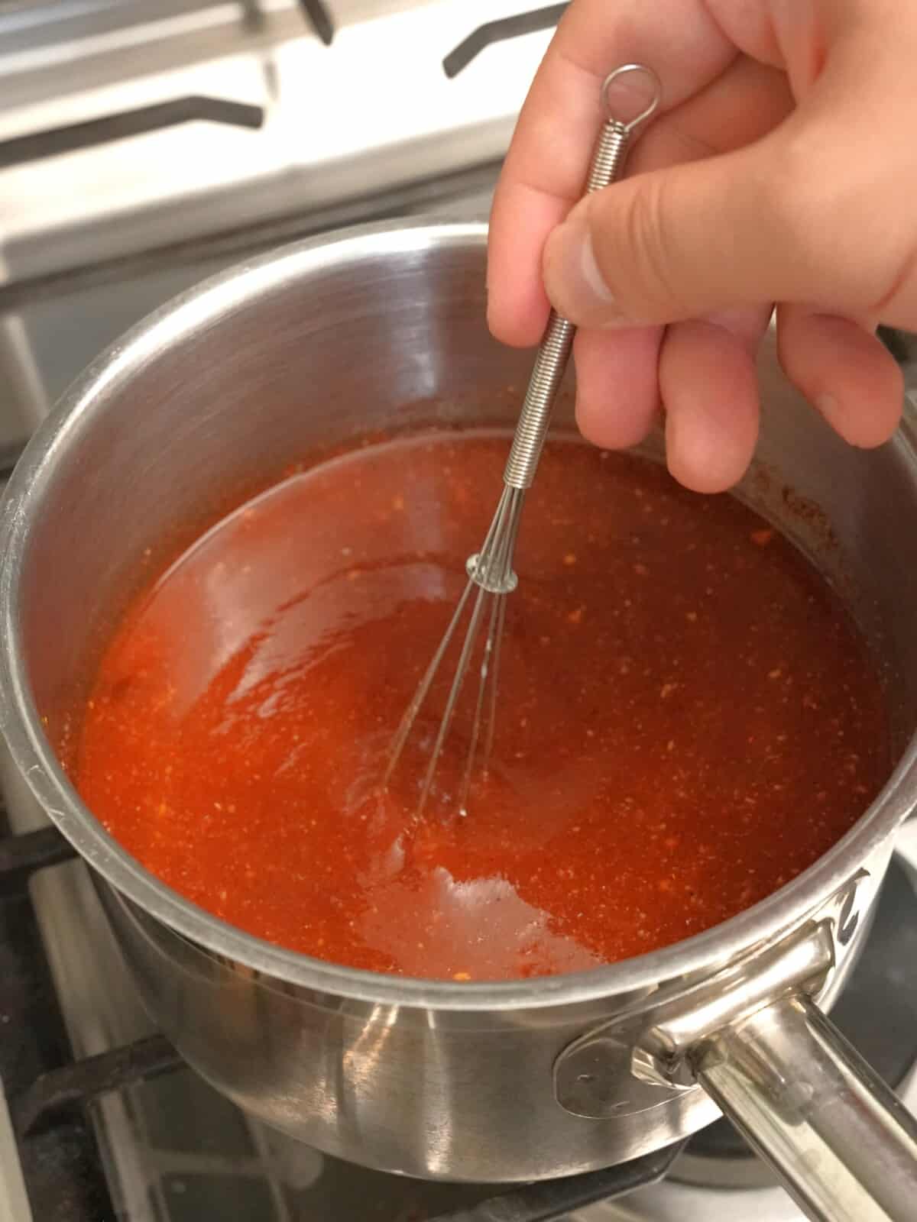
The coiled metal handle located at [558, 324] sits 32.0 cm from the camera.
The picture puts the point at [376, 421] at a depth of 41.6 cm.
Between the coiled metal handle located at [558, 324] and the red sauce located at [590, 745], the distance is 8.4 cm.
